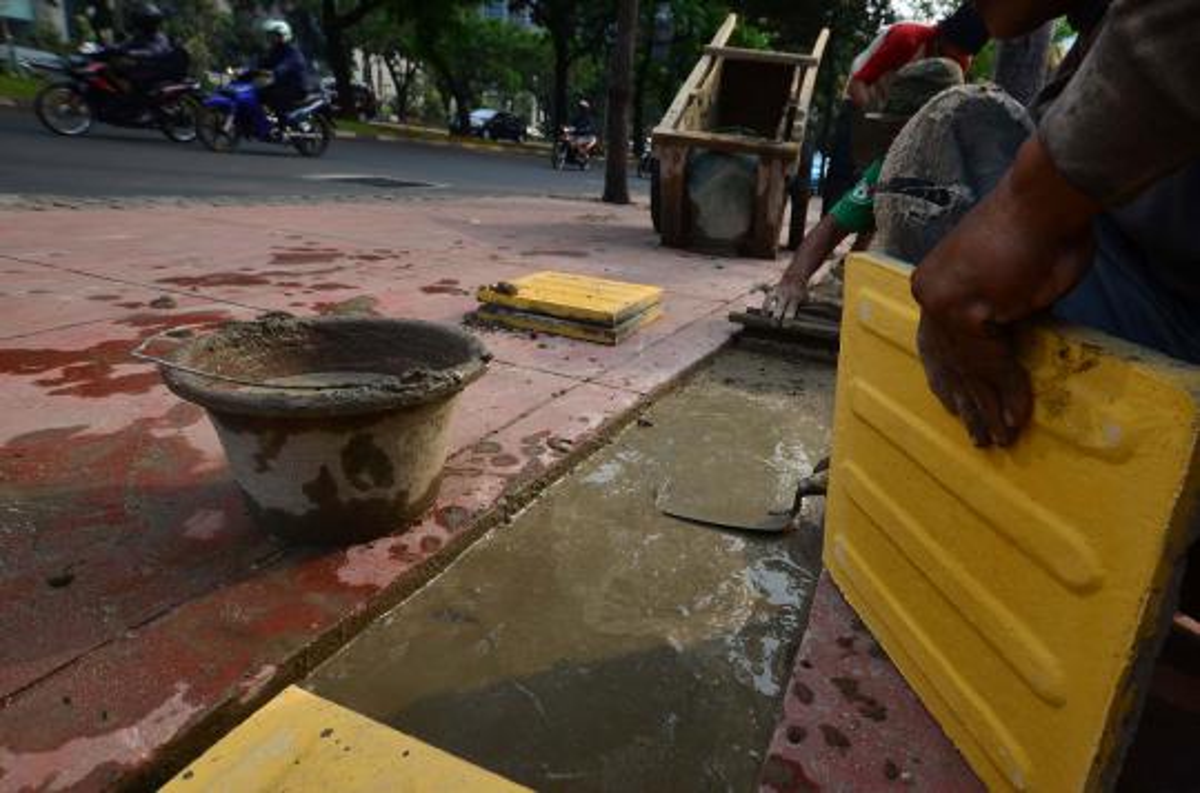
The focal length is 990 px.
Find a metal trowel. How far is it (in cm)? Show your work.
Pixel: (732, 509)
Edges: (658, 509), (823, 494)
Size in the image = sqrt((823 - 658)**2 + (509 - 494)**2) = 166 px
True size ~ 20.8 cm
Depth = focal length * true size / size in the image = 990 * 20.8 / 166 = 124.0 cm
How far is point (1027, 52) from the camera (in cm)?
213.5
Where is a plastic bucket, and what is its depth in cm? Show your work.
Pixel: (332, 416)
Edges: (167, 385), (447, 429)
Size in the image = sqrt((447 - 167)**2 + (429 - 385)**2) = 283 px
True size ~ 29.5 cm
Depth = focal length * true size / size in the image = 990 * 29.5 / 283 = 103.2 cm
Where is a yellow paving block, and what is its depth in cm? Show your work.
Pixel: (570, 325)
Edges: (478, 316), (661, 316)
Size in the image = 661 - 478 = 183 px
True size ~ 32.8 cm
Depth = focal length * true size / size in the image = 990 * 32.8 / 183 = 177.4 cm
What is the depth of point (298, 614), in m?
0.948
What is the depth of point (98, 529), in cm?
104.0
